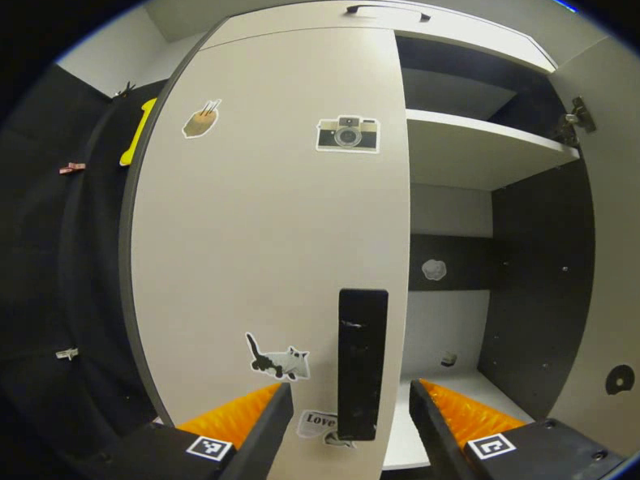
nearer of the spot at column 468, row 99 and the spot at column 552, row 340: spot at column 552, row 340
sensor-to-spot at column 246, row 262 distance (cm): 20.0
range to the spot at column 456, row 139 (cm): 24.6
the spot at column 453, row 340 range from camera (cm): 44.4
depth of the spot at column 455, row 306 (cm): 44.9
